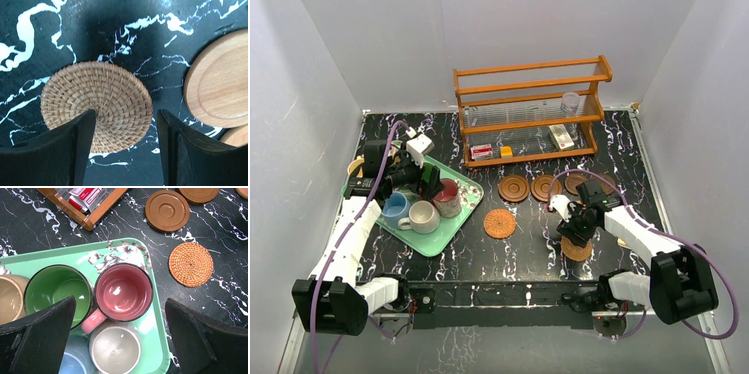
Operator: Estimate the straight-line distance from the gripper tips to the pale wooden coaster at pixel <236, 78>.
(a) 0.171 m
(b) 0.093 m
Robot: b
